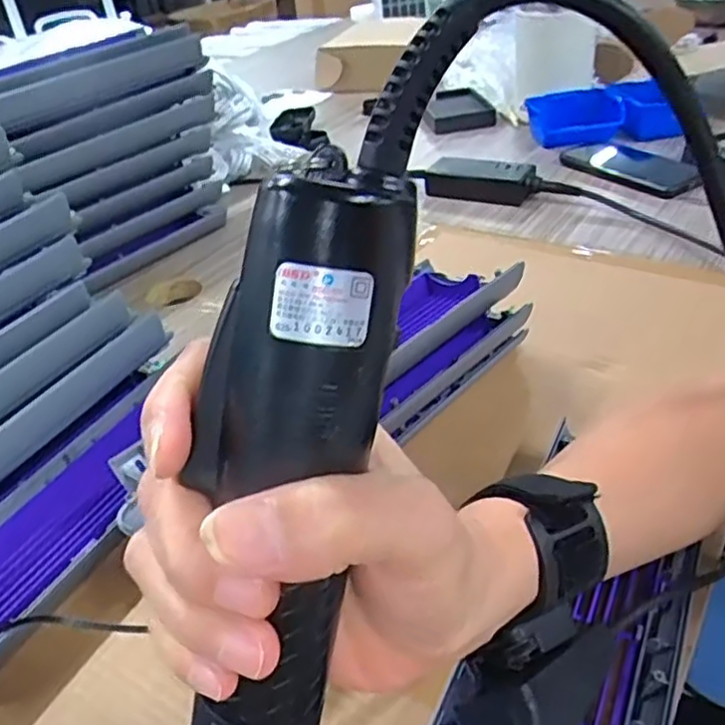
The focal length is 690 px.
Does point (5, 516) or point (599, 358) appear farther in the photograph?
point (599, 358)

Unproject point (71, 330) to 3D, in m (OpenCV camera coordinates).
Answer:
(-0.200, -0.022, 0.473)

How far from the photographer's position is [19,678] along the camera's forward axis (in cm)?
34.2

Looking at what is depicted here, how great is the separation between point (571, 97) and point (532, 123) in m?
0.12

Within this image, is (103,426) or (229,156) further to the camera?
(229,156)

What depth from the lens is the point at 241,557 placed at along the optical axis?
139 mm

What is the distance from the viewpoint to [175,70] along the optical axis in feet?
2.44

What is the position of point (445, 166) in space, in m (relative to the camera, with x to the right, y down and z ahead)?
(0.101, -0.237, 0.836)

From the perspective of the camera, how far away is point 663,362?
0.52m

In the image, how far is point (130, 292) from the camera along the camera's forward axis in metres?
0.69

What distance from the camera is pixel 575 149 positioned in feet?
3.08

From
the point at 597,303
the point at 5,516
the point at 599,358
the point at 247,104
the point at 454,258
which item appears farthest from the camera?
the point at 247,104

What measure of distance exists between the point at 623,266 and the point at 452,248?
17.9 cm

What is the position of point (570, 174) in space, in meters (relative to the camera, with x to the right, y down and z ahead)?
(0.245, -0.221, 0.812)

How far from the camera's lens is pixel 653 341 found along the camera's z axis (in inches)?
20.84

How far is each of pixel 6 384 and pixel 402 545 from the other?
1.233 feet

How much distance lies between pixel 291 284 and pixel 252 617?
7.6cm

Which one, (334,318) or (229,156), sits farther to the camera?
(229,156)

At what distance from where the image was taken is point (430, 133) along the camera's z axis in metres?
1.05

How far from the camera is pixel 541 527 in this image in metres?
0.23

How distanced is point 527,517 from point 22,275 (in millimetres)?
383

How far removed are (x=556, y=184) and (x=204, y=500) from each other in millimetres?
718

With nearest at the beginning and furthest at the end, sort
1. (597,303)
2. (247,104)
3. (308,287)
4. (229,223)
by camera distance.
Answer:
1. (308,287)
2. (597,303)
3. (229,223)
4. (247,104)
